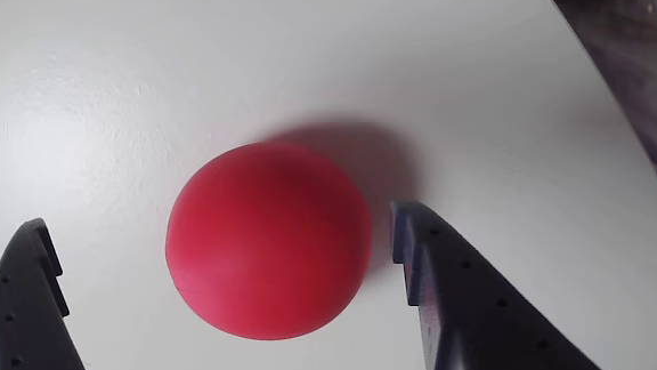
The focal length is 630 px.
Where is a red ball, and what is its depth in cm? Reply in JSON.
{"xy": [268, 243], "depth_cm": 15.8}
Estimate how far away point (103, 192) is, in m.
0.205
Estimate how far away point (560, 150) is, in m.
0.206
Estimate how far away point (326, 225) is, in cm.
16.3
